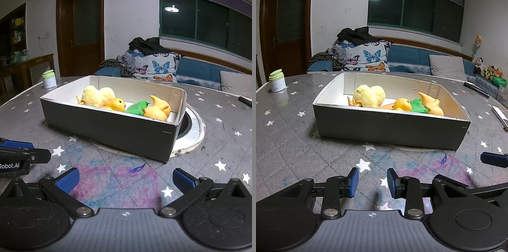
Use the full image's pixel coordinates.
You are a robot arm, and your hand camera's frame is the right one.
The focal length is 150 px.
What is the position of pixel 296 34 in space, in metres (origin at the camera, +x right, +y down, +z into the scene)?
(-1.239, -1.410, 1.555)

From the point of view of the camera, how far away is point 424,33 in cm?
220.3

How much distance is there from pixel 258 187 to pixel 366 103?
256mm

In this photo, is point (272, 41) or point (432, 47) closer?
point (272, 41)

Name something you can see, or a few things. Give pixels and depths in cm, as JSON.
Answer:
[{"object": "fluffy yellow plush toy", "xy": [369, 96], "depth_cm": 29.0}, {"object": "grey cardboard box", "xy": [387, 128], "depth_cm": 23.5}]

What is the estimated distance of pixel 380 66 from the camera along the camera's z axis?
1.56 meters

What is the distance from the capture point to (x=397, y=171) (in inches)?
8.46

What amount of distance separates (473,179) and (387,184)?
160 millimetres

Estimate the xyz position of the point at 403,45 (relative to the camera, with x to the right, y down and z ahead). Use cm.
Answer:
(31.8, -114.8, 182.2)

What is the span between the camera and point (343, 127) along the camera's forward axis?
23.8cm

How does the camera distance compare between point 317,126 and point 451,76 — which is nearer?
point 317,126

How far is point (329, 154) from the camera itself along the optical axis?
227 millimetres

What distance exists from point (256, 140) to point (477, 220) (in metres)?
0.36

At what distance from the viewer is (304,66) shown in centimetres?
188.4

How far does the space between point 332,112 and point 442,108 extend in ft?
0.89

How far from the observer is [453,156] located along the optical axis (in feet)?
0.82

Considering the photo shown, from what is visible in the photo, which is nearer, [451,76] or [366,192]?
[366,192]

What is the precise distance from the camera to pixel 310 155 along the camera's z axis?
0.716ft
